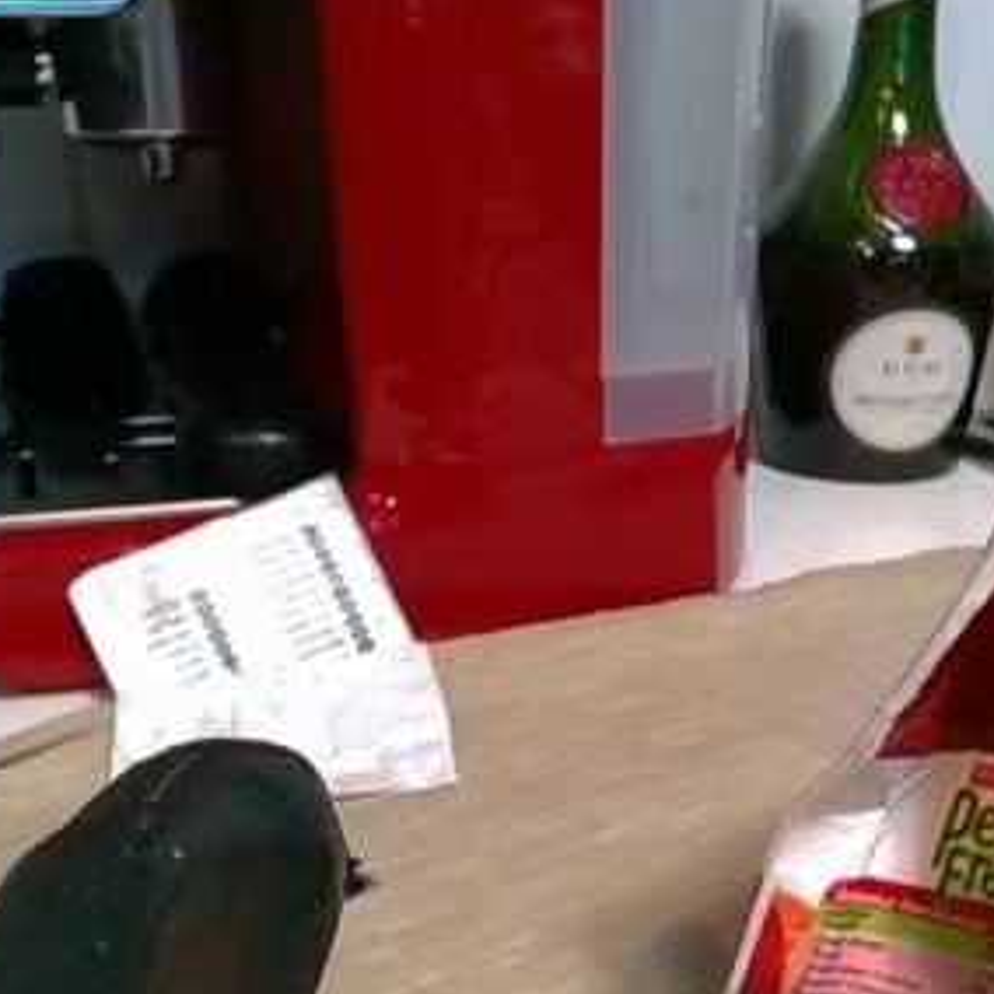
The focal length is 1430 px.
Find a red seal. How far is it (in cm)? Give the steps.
Position in the image: (915, 183)
Edge pixels: (869, 185), (967, 185)
Apparent size = 967 − 869 = 98 px
Real size ≈ 3.8 cm
Depth = focal length × real size / apparent size = 1430 × 3.8 / 98 = 55.4 cm
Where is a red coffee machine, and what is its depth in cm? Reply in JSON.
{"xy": [463, 75], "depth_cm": 35.1}
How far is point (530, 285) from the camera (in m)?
0.377
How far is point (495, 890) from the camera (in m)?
0.280
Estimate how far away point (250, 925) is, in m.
0.085
